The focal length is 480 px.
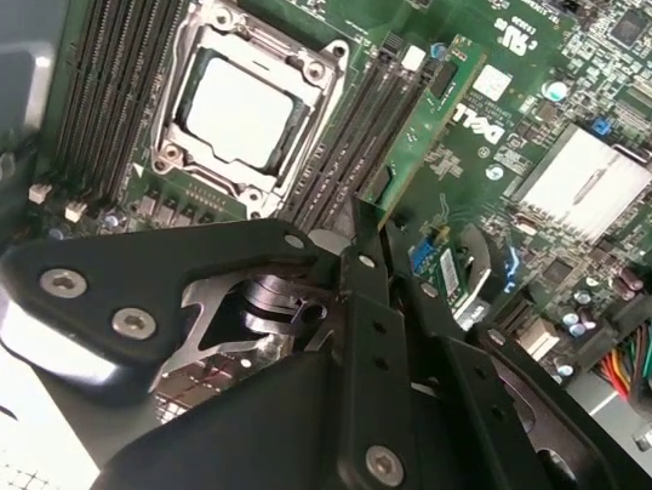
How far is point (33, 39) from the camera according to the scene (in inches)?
8.52

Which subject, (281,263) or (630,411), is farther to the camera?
(630,411)

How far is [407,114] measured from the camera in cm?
22.2

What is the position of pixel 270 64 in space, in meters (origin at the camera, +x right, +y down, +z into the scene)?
(-0.025, -0.081, 0.218)

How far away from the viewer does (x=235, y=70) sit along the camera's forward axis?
221 millimetres

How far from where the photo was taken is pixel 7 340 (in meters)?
0.072

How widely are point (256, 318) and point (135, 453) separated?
0.053 metres

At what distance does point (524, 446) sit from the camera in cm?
8.0

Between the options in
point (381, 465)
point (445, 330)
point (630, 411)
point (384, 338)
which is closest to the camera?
point (381, 465)

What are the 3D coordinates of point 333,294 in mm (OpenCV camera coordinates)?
(2, 12, 116)

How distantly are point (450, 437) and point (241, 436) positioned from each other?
0.127 ft

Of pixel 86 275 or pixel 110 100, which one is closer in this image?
pixel 86 275

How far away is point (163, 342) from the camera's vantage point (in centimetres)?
7.4

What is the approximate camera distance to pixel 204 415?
70 mm

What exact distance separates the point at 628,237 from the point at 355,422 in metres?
0.228

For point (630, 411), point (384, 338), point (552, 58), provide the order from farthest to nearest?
point (630, 411)
point (552, 58)
point (384, 338)

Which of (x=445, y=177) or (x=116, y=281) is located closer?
(x=116, y=281)

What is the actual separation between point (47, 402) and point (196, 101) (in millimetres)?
184

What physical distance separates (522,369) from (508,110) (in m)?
0.145

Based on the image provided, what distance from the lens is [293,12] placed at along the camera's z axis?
21.3cm

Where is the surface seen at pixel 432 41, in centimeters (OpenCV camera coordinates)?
(4.7, -8.9, 21.1)

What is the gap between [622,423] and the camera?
0.774ft

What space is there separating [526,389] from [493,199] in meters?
0.148
